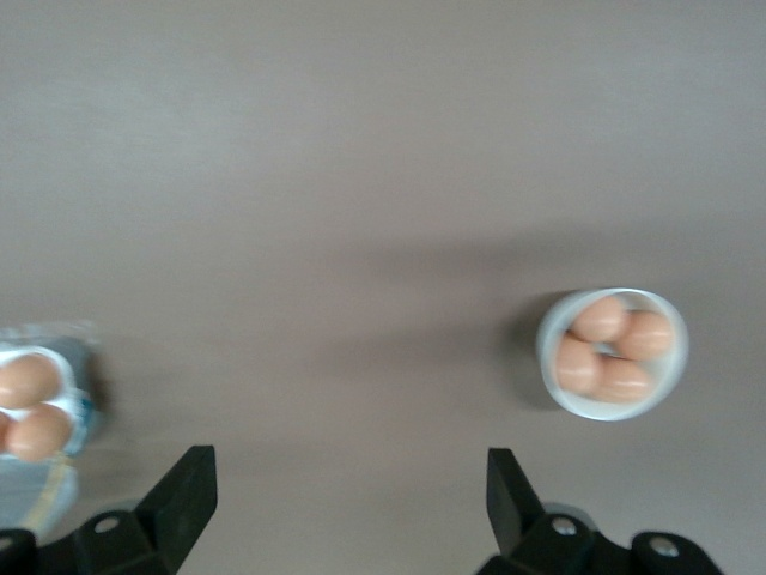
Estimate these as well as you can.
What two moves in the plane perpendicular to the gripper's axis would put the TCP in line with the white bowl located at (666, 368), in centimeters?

25.8cm to the right / 3.7cm down.

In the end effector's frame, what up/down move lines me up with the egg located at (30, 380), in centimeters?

3.1cm down.

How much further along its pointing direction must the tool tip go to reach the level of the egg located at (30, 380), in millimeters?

~186mm.

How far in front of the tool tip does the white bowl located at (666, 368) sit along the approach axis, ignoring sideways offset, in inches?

~9.2in.

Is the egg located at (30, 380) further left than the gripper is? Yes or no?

Yes.

